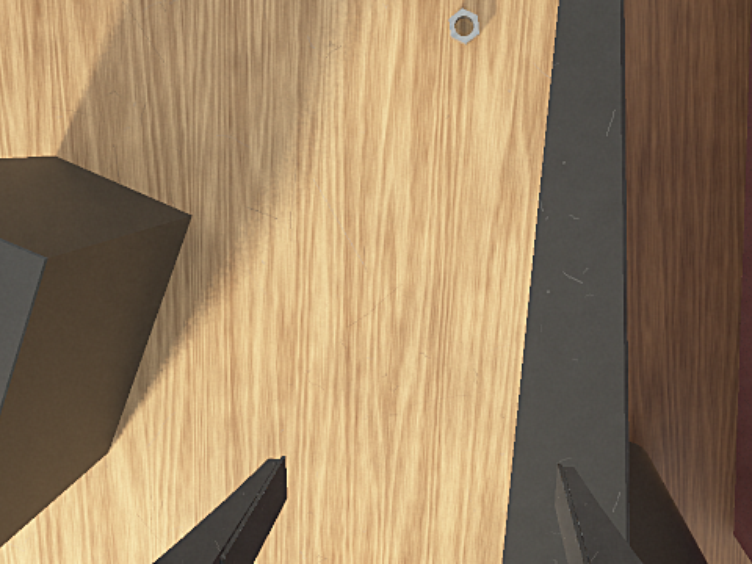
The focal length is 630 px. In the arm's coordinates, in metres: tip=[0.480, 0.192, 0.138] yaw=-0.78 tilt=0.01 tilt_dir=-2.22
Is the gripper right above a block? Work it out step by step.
Block: pixel (54, 328)
Spot straight below the gripper: (440, 347)
Error right in the image ≈ -0.101 m
Error up in the image ≈ 0.027 m
Image right, in the arm's axes = (cos(yaw), sin(yaw)) = (cos(-0.78), sin(-0.78)) = (0.711, -0.703)
Image up, in the arm's axes = (-sin(yaw), cos(yaw)) = (0.703, 0.711)
Move = error right × image right + error up × image up = -0.101 × (0.711, -0.703) + 0.027 × (0.703, 0.711) = (-0.053, 0.090) m
Target = tip + move = (0.480, 0.192) + (-0.053, 0.090) = (0.427, 0.282) m
Distance to move = √((-0.053)² + 0.090²) = 0.104 m
Lined up (within 0.02 m)? 0.104 ≥ 0.02, so no
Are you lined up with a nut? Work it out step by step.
Nut: pixel (464, 16)
Spot straight below the gripper: (440, 347)
Error right in the image ≈ 0.006 m
Error up in the image ≈ 0.119 m
Image right, in the arm's axes = (cos(yaw), sin(yaw)) = (cos(-0.78), sin(-0.78)) = (0.711, -0.703)
Image up, in the arm's axes = (-sin(yaw), cos(yaw)) = (0.703, 0.711)
Move = error right × image right + error up × image up = 0.006 × (0.711, -0.703) + 0.119 × (0.703, 0.711) = (0.088, 0.080) m
Target = tip + move = (0.480, 0.192) + (0.088, 0.080) = (0.568, 0.272) m
Distance to move = √(0.088² + 0.080²) = 0.119 m
Lined up (within 0.02 m)? 0.119 ≥ 0.02, so no
